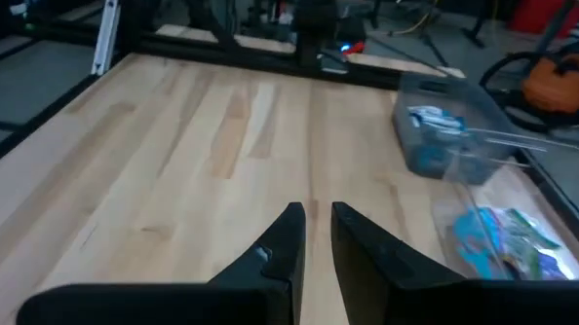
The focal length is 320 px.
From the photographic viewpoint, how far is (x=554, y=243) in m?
0.379

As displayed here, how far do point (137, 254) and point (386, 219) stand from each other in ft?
0.908

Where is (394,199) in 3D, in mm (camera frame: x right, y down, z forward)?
(137, 49, 412)

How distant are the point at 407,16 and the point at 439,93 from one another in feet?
12.695

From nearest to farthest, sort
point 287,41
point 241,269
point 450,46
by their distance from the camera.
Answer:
point 241,269, point 287,41, point 450,46

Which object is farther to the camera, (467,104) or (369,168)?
(467,104)

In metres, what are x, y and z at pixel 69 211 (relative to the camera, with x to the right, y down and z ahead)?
(-0.232, 0.052, 0.336)

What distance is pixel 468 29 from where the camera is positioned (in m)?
3.825

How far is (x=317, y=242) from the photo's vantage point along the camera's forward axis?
345 mm

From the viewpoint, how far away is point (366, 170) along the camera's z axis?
0.450 m

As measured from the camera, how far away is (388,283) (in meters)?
0.060

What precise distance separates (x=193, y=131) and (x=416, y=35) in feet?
11.893

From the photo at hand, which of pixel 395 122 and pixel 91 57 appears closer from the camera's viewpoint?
pixel 395 122

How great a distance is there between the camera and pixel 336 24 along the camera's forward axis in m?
0.596

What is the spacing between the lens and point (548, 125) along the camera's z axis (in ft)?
8.075

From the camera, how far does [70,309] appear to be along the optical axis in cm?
3.4

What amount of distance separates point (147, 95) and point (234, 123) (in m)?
0.161

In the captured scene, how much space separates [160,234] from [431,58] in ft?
10.436

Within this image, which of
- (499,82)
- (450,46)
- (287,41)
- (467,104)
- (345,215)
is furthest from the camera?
(450,46)

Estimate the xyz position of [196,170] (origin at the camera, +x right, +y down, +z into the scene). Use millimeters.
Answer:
(-119, 11, 409)

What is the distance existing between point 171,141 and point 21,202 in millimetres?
177

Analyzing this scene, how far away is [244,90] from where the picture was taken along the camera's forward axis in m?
0.586

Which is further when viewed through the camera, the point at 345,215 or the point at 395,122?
the point at 395,122
